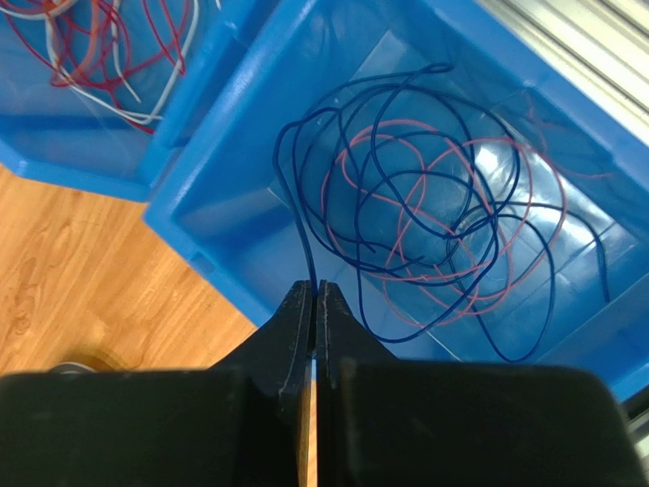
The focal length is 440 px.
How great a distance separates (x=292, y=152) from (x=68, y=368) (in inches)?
11.10

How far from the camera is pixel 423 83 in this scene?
0.256 meters

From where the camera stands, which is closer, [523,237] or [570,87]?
[570,87]

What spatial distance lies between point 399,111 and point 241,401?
0.250m

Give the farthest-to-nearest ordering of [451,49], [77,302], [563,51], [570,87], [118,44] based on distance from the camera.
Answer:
[77,302] → [118,44] → [563,51] → [451,49] → [570,87]

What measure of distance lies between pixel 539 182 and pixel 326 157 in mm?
127

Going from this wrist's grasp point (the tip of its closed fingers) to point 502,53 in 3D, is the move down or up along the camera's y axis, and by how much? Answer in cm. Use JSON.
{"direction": "up", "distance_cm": 8.0}

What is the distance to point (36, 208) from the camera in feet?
1.157

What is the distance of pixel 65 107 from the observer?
274 mm

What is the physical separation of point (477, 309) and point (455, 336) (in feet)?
0.077

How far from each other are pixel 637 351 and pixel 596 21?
181 mm

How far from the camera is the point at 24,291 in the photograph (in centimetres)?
37.8

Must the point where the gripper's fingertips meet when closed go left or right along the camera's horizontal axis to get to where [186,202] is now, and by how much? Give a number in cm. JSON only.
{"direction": "left", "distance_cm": 5.8}

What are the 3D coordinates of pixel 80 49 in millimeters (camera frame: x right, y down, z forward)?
(-173, -138, 302)

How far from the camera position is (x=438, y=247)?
275 millimetres

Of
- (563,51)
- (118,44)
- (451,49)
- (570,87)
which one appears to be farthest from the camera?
(118,44)

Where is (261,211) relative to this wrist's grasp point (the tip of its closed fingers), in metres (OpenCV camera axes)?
(-0.034, -0.036, 0.115)

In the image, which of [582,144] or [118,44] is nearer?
[582,144]

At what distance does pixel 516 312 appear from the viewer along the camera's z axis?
0.899 ft

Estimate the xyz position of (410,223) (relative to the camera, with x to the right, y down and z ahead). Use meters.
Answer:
(0.054, -0.013, 0.277)

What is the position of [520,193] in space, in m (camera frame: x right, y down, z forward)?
(0.114, -0.029, 0.257)

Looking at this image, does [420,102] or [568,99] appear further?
[420,102]

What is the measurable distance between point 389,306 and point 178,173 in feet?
0.541

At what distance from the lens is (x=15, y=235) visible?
36.6 centimetres

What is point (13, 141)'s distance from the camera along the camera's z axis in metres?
0.212

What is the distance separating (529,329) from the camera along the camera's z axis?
274mm

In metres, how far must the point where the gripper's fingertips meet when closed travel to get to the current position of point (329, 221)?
0.144
